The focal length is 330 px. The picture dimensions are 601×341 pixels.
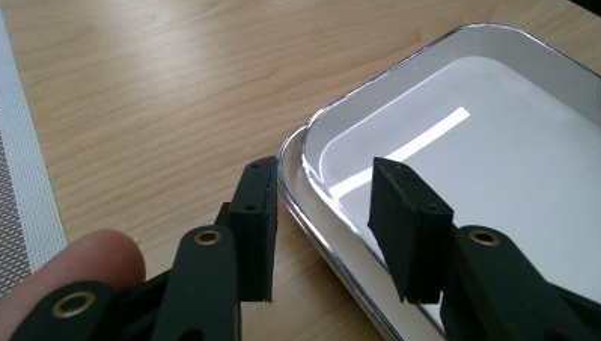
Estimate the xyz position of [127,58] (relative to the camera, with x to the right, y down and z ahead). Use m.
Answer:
(-0.111, -0.072, 0.206)

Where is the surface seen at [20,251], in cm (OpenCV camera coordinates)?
(-11.5, 3.3, 13.3)

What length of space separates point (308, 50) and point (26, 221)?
189 mm

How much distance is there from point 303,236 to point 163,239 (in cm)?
6.2

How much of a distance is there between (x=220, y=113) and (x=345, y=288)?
0.382 feet

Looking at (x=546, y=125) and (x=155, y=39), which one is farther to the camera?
(x=155, y=39)

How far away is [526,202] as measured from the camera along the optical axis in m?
0.169

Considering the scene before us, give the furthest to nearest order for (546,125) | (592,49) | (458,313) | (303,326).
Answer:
(592,49) > (546,125) > (303,326) > (458,313)

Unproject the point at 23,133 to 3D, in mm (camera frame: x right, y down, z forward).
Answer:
(-142, -19, 165)

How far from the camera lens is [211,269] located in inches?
2.29

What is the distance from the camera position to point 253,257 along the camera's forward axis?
7.4cm

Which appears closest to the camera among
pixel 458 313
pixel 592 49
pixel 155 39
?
pixel 458 313

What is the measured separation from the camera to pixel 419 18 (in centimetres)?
27.9

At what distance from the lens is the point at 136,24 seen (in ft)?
0.747

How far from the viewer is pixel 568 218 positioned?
16.5 centimetres

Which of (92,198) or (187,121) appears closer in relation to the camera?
(92,198)

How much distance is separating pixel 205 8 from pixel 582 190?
10.70 inches

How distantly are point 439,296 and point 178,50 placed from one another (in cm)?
21.2

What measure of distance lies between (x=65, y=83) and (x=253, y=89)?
0.110 m

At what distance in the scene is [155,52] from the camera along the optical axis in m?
0.213

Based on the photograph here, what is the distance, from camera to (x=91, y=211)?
14.6 cm

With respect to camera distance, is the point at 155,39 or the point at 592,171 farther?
the point at 155,39

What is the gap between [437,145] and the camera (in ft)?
0.611
